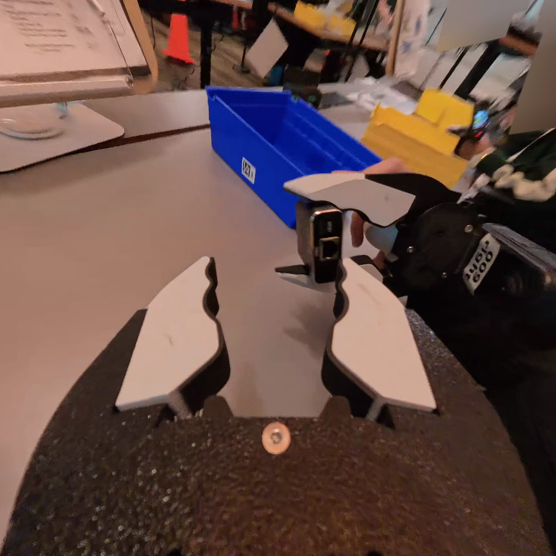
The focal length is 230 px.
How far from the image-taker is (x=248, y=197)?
0.431 m

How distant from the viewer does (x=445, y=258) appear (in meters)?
0.185

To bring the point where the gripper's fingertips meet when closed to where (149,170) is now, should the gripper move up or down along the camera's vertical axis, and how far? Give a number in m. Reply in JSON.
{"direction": "up", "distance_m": 0.173}

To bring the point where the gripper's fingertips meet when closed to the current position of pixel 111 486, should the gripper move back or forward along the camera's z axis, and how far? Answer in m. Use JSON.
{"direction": "back", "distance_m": 0.101}

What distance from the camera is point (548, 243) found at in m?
0.750

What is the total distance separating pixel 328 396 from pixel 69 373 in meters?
0.255

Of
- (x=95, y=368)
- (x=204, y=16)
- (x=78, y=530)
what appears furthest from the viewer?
(x=204, y=16)

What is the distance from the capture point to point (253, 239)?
0.372 metres

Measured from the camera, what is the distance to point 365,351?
0.238 ft

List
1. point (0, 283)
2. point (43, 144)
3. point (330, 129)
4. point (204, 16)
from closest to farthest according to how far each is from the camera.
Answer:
point (0, 283) → point (43, 144) → point (330, 129) → point (204, 16)

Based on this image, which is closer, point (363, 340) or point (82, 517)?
point (82, 517)

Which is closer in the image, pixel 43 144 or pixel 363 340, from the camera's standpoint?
pixel 363 340

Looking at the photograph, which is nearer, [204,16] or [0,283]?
[0,283]

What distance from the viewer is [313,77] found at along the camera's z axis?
803 mm

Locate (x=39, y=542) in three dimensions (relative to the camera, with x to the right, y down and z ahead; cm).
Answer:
(-4.0, 4.5, 3.9)

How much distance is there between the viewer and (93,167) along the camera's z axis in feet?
1.206

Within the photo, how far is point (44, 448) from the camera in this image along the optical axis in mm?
51

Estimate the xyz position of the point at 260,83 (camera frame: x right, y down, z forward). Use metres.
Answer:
(-0.227, -2.518, 3.025)

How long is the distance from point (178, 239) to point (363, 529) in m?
0.345

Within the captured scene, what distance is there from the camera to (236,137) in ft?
1.330

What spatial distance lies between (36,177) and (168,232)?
0.196 metres

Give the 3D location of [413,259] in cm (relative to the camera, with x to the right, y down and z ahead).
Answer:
(10.8, -1.5, 18.5)

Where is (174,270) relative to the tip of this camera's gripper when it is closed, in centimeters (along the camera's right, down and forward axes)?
(-13.3, 0.2, 15.8)

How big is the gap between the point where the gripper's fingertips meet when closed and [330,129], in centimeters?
46.5

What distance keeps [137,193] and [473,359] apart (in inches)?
19.32

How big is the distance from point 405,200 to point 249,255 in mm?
228

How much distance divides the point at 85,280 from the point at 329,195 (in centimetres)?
27.8
